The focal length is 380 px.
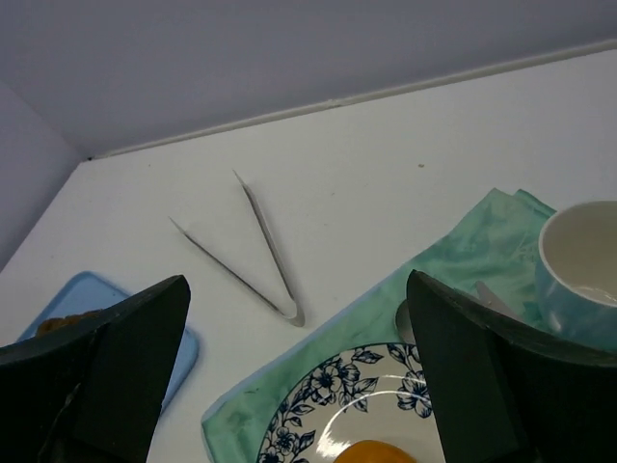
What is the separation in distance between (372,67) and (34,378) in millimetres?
628

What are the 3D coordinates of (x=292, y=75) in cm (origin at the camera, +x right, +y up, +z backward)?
(-3.0, 26.8, -64.3)

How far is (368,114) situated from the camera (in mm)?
581

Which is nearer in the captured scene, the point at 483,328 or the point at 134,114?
the point at 483,328

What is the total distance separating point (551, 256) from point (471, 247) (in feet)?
0.332

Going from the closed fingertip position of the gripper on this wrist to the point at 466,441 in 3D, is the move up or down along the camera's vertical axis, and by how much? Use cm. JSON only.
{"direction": "down", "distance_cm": 3.3}

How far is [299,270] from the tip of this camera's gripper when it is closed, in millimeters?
297

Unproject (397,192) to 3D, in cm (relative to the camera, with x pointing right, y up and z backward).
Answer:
(10.6, 5.1, -46.3)

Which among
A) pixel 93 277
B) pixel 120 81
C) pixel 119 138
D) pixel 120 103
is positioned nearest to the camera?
pixel 93 277

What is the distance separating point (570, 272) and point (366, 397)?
19.3 centimetres

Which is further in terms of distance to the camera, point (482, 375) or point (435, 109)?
point (435, 109)

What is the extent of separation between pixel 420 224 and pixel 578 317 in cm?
19.8

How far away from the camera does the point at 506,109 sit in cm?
48.1

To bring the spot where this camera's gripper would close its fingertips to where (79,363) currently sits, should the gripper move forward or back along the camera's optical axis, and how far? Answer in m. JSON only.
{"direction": "back", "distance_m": 0.069}

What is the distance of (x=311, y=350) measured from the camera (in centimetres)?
36.5

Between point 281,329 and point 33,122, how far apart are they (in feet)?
2.548

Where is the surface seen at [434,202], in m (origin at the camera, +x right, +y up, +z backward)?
(0.141, 0.037, -0.433)

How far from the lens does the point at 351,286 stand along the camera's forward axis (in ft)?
1.333

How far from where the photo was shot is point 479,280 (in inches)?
13.92

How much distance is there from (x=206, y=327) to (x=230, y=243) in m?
0.121

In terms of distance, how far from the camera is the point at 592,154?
1.297ft

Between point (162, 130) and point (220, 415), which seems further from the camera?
point (162, 130)

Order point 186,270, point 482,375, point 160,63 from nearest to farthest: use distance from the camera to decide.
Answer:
point 482,375 < point 186,270 < point 160,63

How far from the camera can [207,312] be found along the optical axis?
0.458m

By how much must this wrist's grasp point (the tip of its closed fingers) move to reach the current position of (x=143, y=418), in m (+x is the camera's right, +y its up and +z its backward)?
(-0.043, -0.034, 0.039)

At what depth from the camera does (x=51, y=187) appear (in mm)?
835

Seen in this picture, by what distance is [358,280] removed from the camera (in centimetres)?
40.8
